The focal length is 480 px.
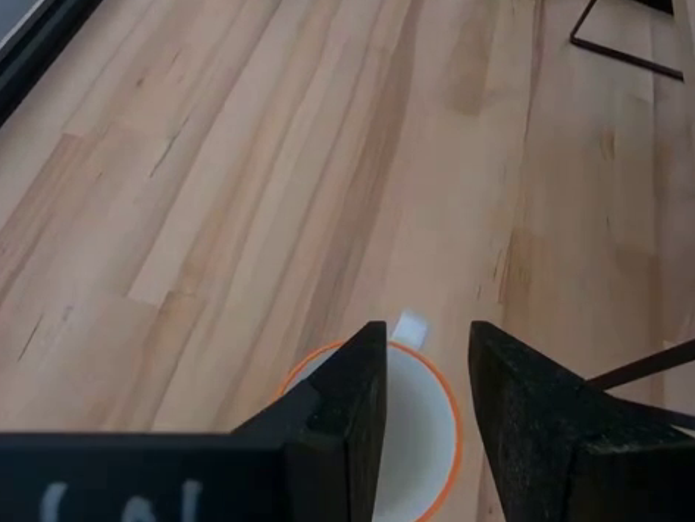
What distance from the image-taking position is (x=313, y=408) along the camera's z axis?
6.7cm

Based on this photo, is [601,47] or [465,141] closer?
[465,141]

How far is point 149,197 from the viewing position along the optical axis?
1.176 ft

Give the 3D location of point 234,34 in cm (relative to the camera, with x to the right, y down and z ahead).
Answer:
(-10.1, -20.3, 43.8)

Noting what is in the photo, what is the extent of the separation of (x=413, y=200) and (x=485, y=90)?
15.5 cm

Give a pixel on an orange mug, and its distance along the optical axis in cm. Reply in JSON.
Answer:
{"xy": [412, 428], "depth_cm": 21.6}

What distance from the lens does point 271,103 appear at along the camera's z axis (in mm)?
410

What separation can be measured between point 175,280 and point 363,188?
0.156 meters

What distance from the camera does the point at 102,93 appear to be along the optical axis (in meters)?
0.391

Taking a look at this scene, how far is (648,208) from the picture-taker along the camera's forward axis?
0.419 m

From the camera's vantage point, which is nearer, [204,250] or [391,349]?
[391,349]

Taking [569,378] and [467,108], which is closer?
[569,378]

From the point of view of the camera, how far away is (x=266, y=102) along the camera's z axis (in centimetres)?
41.0

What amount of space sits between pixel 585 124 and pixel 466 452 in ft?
1.113

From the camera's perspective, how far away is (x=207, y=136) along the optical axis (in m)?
0.388

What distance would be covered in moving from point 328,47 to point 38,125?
243 mm

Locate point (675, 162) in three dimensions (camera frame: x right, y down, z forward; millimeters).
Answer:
(330, -100, 448)

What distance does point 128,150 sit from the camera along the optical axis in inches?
14.64
